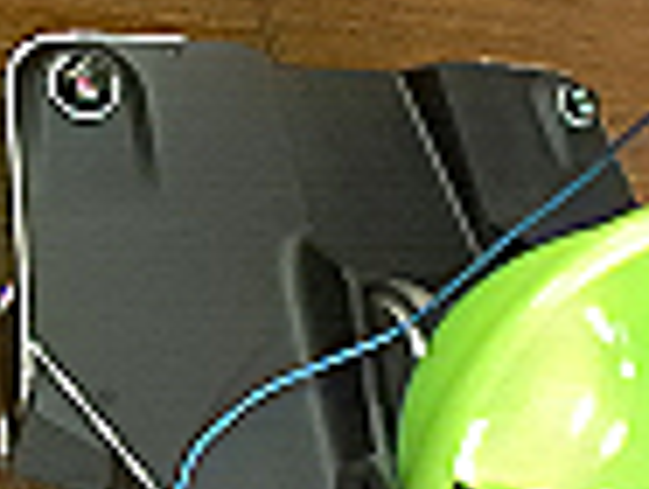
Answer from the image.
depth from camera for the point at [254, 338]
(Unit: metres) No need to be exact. 0.47 m.
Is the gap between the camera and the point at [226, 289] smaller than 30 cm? No.
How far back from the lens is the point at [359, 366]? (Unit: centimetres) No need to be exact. 46 cm.
